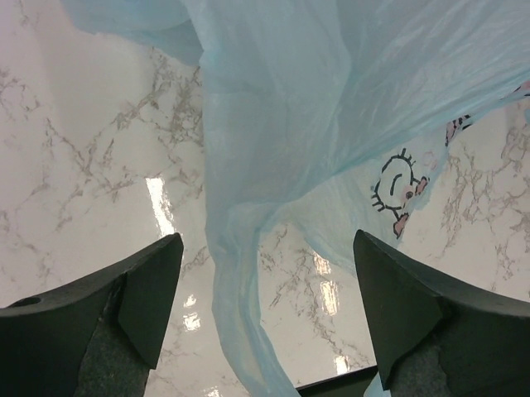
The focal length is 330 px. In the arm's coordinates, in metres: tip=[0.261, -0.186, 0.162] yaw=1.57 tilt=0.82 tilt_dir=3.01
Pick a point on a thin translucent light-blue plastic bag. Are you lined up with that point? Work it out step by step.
Thin translucent light-blue plastic bag: pixel (332, 97)
Going straight down, the gripper lands at: (245, 209)
Error right in the image ≈ 0.071 m
Error up in the image ≈ 0.096 m
Image right, in the arm's axes = (cos(yaw), sin(yaw)) = (cos(1.57), sin(1.57)) = (0.001, 1.000)
Image up, in the arm's axes = (-sin(yaw), cos(yaw)) = (-1.000, 0.001)
Move = error right × image right + error up × image up = 0.071 × (0.001, 1.000) + 0.096 × (-1.000, 0.001) = (-0.096, 0.071) m
Goal = tip + move = (0.261, -0.186) + (-0.096, 0.071) = (0.165, -0.115) m
Length of the move = √((-0.096)² + 0.071²) = 0.119 m
Lined up (within 0.02 m)? 0.119 ≥ 0.02, so no
